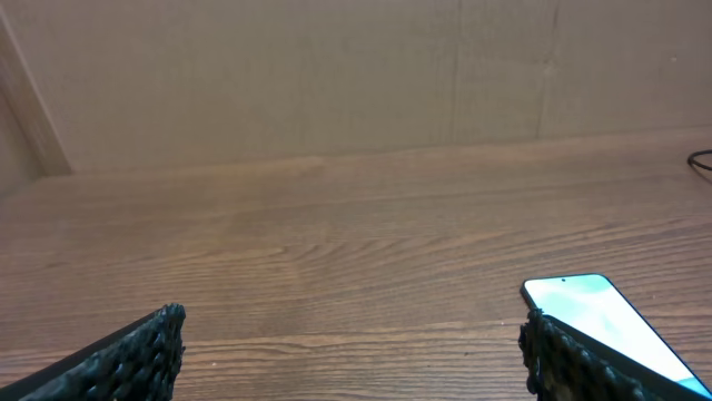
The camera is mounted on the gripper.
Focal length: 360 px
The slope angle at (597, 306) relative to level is 2 deg.
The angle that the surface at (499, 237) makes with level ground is 0 deg.
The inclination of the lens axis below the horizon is 31 deg.
